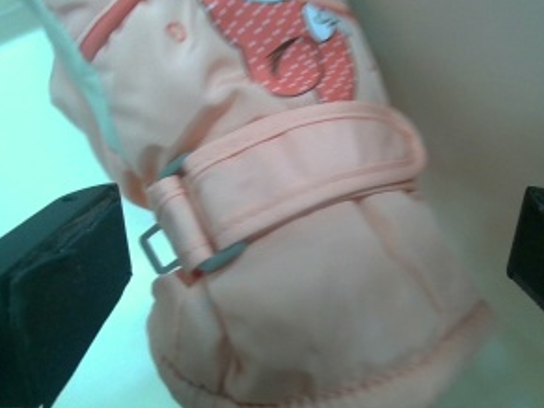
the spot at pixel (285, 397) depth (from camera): 83 mm
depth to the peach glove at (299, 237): 83 mm
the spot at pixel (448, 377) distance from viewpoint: 88 mm
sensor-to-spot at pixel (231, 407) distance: 88 mm
